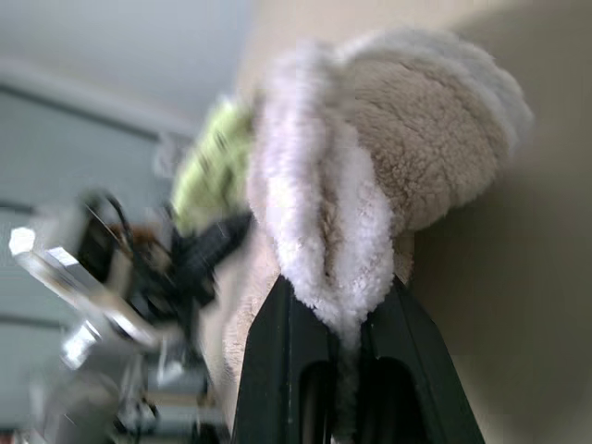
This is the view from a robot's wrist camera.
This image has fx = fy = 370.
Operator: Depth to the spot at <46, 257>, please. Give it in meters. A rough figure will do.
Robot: 0.20m
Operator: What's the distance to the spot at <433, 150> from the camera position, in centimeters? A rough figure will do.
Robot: 9cm
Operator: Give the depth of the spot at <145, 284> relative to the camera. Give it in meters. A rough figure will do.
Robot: 0.24m
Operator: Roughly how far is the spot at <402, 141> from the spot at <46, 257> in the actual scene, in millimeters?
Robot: 207mm
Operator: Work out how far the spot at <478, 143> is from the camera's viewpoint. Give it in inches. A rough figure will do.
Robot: 4in
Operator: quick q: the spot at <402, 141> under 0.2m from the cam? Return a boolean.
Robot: true
